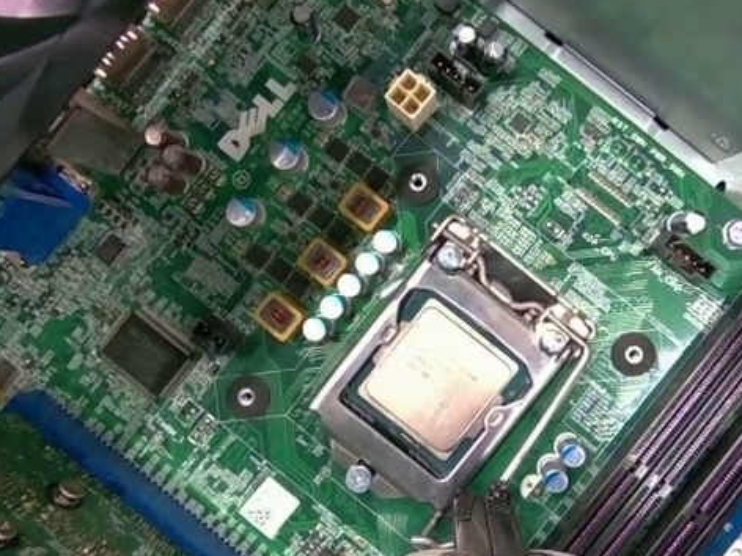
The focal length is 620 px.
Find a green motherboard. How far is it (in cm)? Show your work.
Position in the image: (538, 167)
Opposite edges: (175, 498), (533, 44)
Size in pixels = √((533 − 175)² + (498 − 44)²) = 578 px
Physical size ≈ 16.0 cm
Distance = focal length × physical size / size in pixels = 620 × 16.0 / 578 = 17.2 cm
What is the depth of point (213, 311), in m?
0.171
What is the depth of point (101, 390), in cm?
17.1
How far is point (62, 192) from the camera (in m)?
0.168
